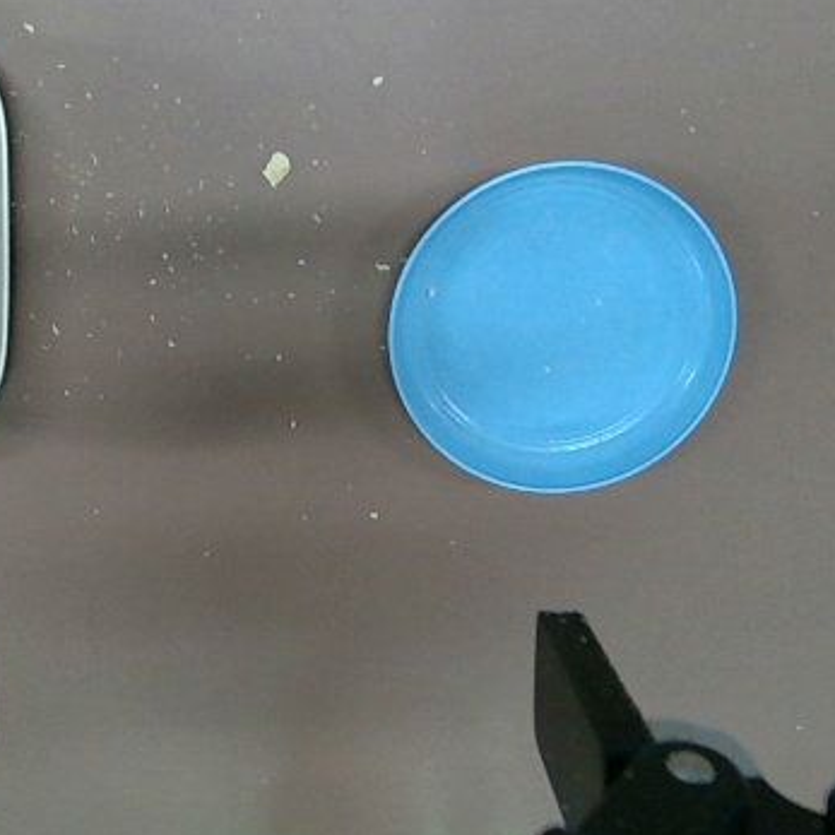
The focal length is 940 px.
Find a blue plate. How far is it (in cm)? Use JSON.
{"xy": [564, 316], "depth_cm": 54.7}
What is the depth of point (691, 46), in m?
0.513
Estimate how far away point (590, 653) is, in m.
0.132
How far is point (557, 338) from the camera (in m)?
0.551
